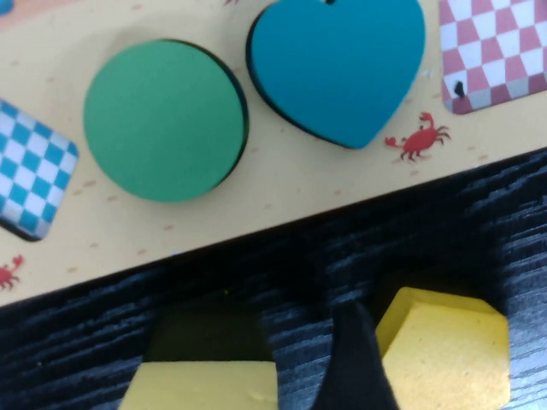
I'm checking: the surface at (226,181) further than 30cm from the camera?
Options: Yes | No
No

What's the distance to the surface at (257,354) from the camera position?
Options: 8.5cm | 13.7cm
13.7cm

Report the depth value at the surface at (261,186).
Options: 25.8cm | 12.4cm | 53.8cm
12.4cm

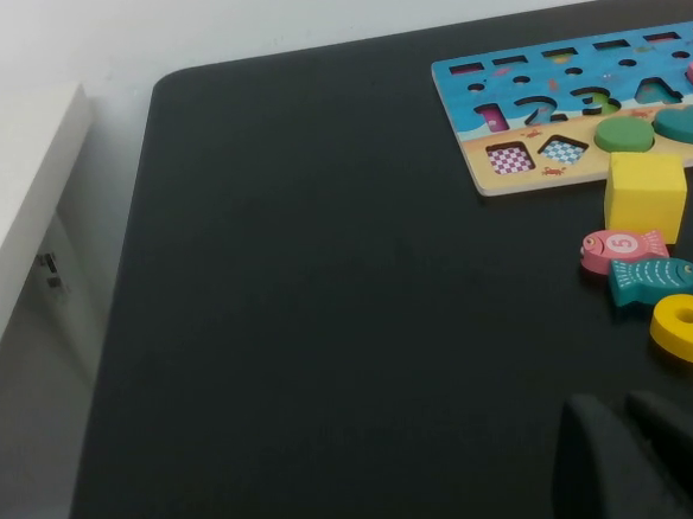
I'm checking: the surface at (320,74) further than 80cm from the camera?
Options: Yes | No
No

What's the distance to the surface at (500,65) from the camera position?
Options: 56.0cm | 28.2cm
56.0cm

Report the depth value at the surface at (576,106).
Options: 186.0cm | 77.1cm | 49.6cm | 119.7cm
49.6cm

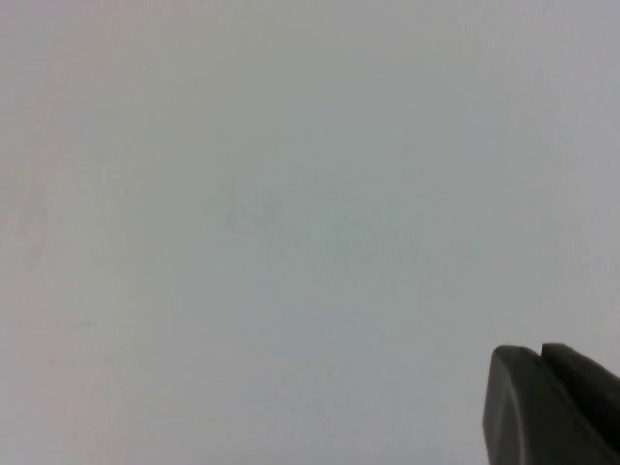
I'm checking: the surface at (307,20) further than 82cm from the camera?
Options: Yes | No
No

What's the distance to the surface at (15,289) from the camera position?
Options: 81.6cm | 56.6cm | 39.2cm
39.2cm

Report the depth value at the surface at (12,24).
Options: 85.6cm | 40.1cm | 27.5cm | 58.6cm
40.1cm

